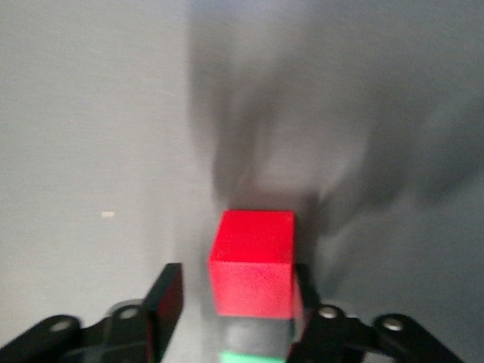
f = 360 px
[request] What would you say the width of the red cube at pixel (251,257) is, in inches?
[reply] It measures about 1.3 inches.
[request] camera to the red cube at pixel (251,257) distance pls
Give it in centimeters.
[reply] Roughly 13.9 centimeters.
